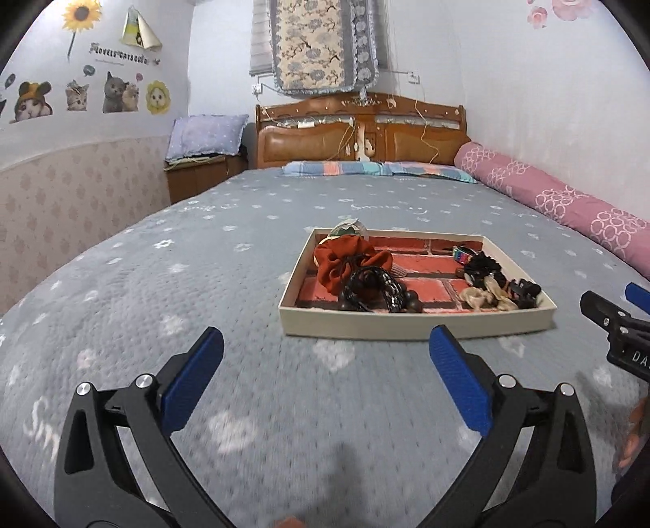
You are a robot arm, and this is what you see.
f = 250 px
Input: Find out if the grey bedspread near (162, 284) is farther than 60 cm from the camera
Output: nope
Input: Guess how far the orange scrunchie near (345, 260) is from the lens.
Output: approx. 30.9 cm
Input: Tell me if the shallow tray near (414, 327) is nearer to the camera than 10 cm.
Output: nope
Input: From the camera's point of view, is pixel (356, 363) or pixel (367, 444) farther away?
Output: pixel (356, 363)
